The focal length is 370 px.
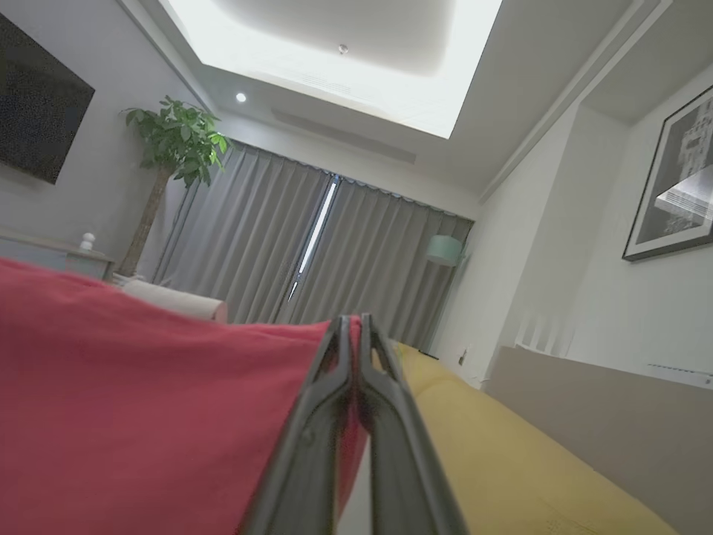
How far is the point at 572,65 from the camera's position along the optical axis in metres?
1.966

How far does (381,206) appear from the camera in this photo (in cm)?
380.9

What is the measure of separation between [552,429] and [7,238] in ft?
8.908

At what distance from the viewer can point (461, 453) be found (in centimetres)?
73.7

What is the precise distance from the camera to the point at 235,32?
9.913 ft

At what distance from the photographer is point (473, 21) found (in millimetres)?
2121

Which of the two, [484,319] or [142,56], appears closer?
[484,319]

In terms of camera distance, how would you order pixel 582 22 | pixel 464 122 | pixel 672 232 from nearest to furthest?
pixel 672 232 → pixel 582 22 → pixel 464 122

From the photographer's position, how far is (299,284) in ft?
12.250

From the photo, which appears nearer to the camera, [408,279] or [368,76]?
[368,76]

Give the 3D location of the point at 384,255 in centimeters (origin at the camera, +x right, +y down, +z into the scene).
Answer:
(28.0, -11.9, 372.0)

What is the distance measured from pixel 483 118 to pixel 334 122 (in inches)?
56.58

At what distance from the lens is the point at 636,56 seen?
1.511 m

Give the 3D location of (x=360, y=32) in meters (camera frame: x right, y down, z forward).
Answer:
(0.026, -1.564, 2.545)

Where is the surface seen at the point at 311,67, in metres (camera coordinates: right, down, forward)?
(-0.370, -1.632, 3.116)

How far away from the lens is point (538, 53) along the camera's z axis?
6.515ft

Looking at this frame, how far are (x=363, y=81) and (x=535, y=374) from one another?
2641mm

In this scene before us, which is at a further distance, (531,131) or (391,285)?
(391,285)

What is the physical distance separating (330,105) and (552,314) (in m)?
2.548

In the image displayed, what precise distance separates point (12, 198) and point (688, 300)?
337.7cm

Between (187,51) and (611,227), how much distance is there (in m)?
3.461

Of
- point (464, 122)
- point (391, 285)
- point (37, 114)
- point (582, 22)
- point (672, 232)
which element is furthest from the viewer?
point (391, 285)

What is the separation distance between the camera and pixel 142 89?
3.003 m
